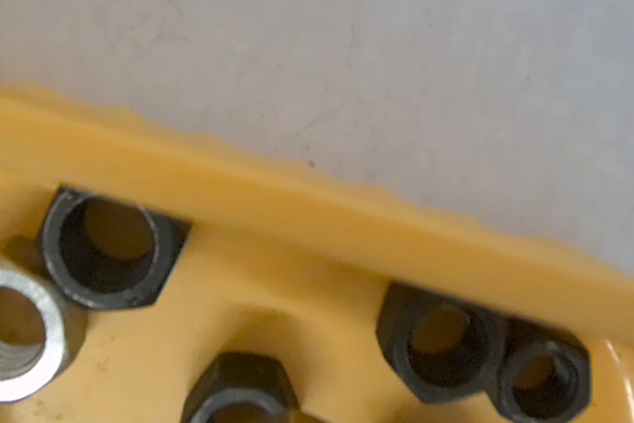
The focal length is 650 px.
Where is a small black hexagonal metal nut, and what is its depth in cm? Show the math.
Location: (240, 387)
Edges: (181, 417), (285, 368)
Size in the image = sqrt((285 - 181)^2 + (417 - 368)^2) = 115 px
Physical size: about 2.1 cm
Distance = focal length * physical size / size in the image = 650 * 2.1 / 115 = 11.9 cm
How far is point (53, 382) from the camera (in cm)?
12.9
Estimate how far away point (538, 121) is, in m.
0.12
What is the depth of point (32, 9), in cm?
12.0
